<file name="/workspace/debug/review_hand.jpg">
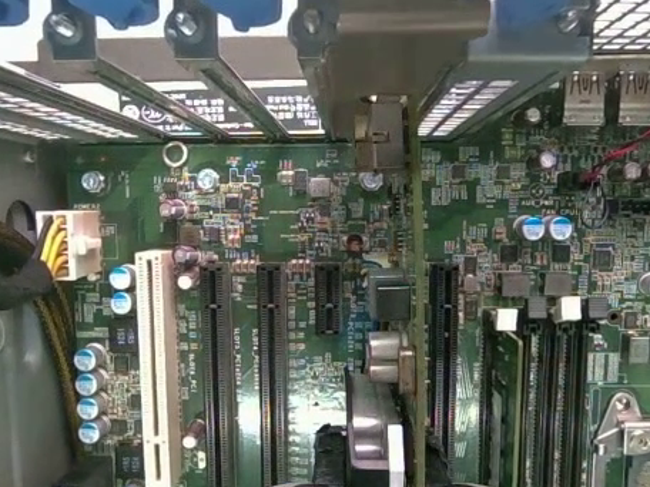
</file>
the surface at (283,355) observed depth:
0.204 m.
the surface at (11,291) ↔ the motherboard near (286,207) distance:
0.090 m.
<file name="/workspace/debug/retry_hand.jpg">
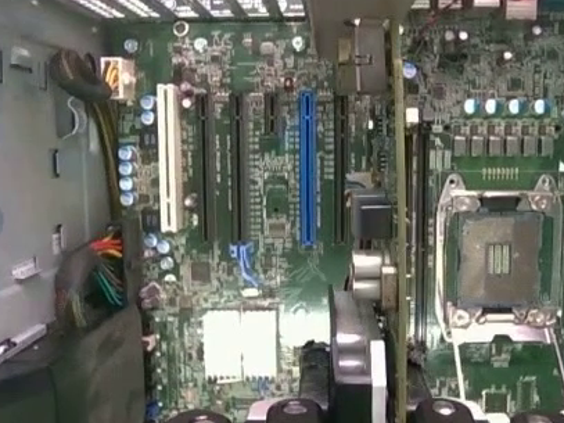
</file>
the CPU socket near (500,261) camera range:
0.321 m.
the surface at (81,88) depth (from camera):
0.275 m.
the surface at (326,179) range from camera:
0.325 m.
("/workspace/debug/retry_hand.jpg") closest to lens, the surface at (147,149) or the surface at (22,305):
The surface at (22,305).
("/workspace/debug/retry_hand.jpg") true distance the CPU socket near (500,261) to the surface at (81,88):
0.252 m.
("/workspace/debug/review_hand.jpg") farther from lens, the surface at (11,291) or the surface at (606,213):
The surface at (606,213).
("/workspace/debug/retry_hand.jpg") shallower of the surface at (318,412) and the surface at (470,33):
The surface at (318,412).
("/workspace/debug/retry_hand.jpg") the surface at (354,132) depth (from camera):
0.321 m.
